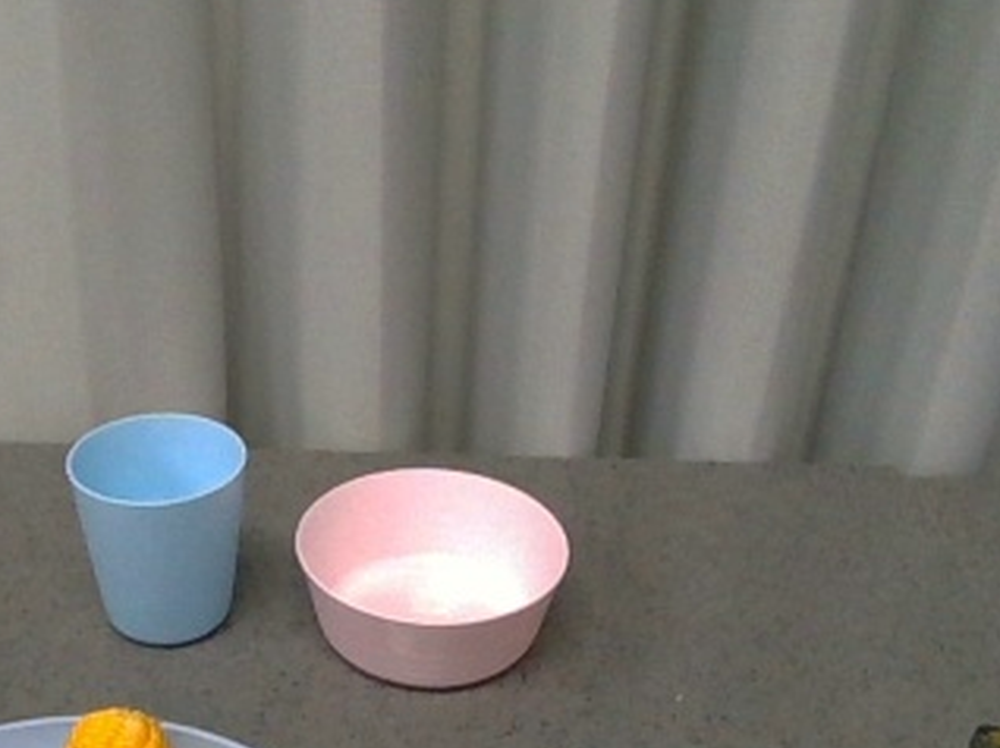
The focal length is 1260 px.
[request] Swinging the camera right or left: which one points it more at the light blue cup seen at column 165, row 589?
[reply] Left.
[request] Where would the light blue cup seen at column 165, row 589 land, top or bottom, once the image is given a quarter-turn counterclockwise?
[reply] Bottom.
